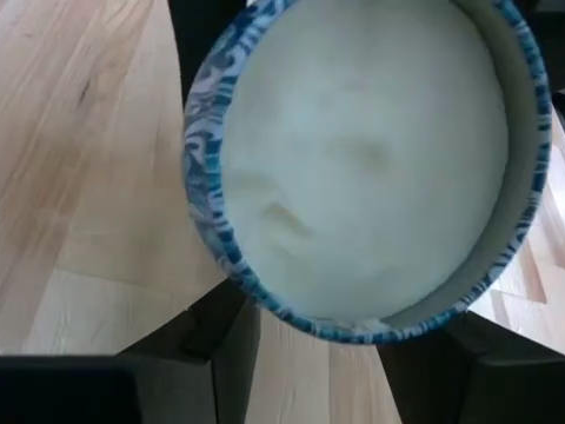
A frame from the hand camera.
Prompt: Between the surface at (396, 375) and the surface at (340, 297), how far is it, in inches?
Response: ~1.2 in

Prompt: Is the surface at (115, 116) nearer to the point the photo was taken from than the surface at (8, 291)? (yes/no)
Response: no

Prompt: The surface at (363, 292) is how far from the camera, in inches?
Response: ~2.8 in

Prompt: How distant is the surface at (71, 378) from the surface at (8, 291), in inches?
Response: ~3.1 in

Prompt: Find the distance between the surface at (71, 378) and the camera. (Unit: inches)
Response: ~1.4 in

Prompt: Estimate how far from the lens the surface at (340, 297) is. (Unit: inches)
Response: ~2.7 in

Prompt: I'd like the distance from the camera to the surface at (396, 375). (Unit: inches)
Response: ~3.4 in

